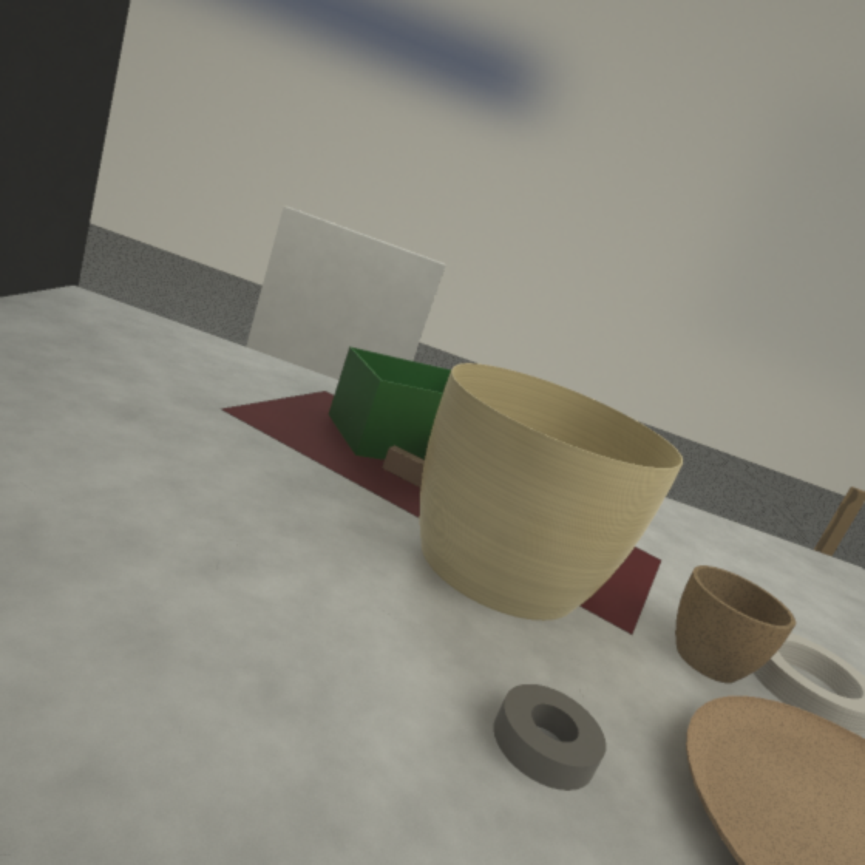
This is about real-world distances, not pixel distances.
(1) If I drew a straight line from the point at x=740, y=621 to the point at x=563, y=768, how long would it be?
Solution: 0.234 m
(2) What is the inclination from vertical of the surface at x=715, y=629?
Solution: 6 deg
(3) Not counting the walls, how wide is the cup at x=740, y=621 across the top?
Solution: 0.081 m
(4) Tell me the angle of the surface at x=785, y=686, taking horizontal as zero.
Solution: 89 deg
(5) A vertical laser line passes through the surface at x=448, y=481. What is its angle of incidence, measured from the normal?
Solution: 83 deg
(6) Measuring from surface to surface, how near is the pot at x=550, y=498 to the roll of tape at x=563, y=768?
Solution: 0.095 m
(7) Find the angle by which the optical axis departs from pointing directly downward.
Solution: 72 deg
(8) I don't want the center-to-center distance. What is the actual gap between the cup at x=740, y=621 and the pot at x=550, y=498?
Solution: 0.057 m
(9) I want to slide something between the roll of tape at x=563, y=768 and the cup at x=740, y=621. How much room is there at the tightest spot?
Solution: 0.172 m
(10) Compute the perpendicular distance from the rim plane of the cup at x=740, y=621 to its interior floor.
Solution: 0.064 m
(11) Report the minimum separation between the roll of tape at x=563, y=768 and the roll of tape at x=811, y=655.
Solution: 0.245 m
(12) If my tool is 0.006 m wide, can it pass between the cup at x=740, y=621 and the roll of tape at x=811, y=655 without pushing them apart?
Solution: yes
